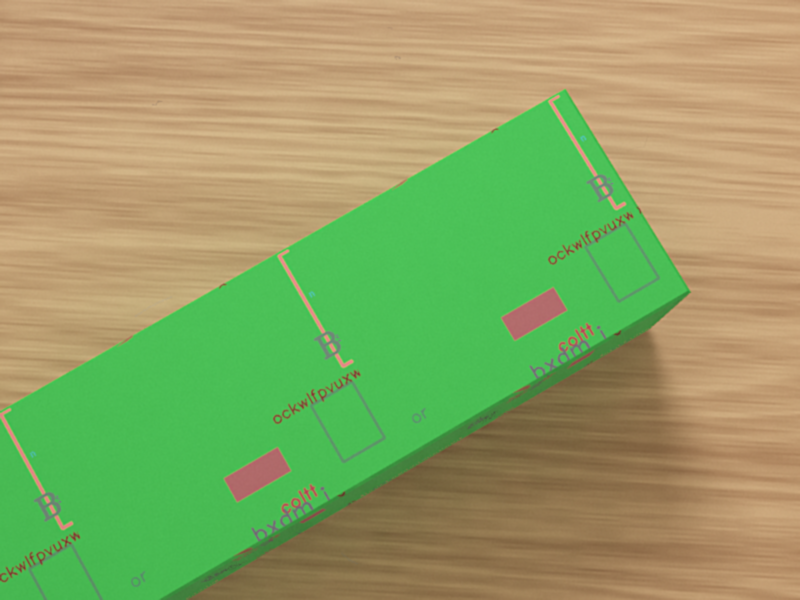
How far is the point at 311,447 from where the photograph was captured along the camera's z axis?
410 mm

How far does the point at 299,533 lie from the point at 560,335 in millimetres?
112

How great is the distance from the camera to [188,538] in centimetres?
40.7

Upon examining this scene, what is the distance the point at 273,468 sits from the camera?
41.0cm

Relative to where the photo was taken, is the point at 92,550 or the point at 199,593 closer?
the point at 92,550

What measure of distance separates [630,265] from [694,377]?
0.082 metres

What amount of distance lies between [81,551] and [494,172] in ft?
0.473

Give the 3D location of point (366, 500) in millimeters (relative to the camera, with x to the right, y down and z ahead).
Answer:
(-10, 60, 481)

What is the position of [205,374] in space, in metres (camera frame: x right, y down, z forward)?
(-0.050, 0.019, 0.413)

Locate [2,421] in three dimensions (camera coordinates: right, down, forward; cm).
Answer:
(-10.2, 3.1, 41.2)

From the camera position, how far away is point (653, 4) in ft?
1.652

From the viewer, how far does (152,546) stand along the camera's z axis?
1.335ft

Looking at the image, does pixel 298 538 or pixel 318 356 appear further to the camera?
pixel 298 538

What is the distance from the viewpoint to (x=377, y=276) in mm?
417

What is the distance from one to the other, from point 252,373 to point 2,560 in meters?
0.079

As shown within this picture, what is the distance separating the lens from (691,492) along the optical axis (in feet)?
1.578

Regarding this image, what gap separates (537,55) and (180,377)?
0.164 m

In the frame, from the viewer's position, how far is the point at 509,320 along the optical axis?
1.361 ft

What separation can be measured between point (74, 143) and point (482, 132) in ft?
0.416

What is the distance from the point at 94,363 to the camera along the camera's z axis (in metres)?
0.414

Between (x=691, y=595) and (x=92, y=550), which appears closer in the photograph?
(x=92, y=550)
